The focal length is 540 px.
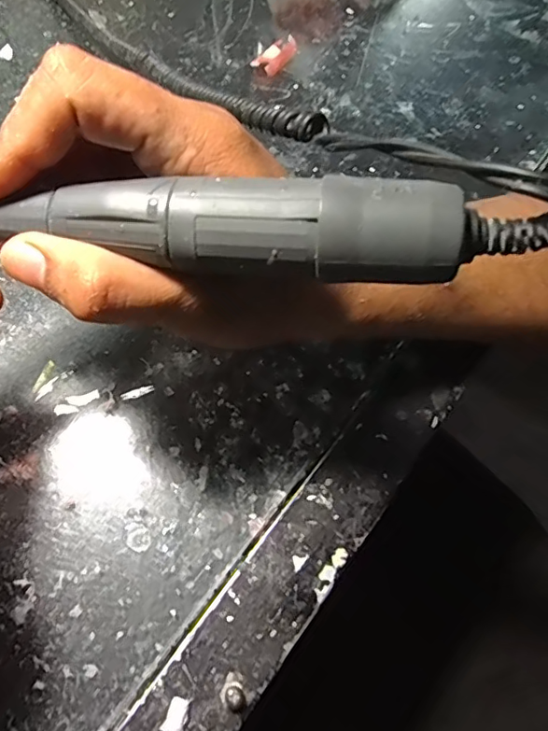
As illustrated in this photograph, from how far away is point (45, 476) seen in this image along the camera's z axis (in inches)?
8.92

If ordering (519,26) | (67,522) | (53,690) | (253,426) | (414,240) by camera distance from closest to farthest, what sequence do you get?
1. (414,240)
2. (53,690)
3. (67,522)
4. (253,426)
5. (519,26)

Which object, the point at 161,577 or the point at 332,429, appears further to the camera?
the point at 332,429

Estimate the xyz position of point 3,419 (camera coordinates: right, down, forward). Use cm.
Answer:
(-11.9, 2.3, 23.1)

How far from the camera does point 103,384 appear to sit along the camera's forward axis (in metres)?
0.245

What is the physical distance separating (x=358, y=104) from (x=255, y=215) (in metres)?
0.243

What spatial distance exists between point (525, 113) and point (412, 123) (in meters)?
0.076

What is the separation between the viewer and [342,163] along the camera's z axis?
31.0cm

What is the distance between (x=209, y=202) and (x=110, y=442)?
13.9 cm

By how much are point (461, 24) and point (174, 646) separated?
1.371ft

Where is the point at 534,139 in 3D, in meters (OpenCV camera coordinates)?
(0.160, -0.141, 0.331)

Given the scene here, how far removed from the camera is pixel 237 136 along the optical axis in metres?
0.149

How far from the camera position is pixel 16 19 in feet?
1.080

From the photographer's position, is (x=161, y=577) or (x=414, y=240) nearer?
(x=414, y=240)

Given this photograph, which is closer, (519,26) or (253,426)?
(253,426)

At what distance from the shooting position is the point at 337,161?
309mm

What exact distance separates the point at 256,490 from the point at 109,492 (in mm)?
61

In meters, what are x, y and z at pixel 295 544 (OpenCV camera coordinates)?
(0.007, 0.071, 0.231)

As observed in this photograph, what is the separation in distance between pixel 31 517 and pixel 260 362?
4.59 inches

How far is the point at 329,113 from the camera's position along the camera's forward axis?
32.6 centimetres

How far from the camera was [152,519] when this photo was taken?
226mm

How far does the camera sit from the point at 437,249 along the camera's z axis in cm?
12.9

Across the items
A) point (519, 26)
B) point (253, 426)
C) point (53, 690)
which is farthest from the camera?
point (519, 26)
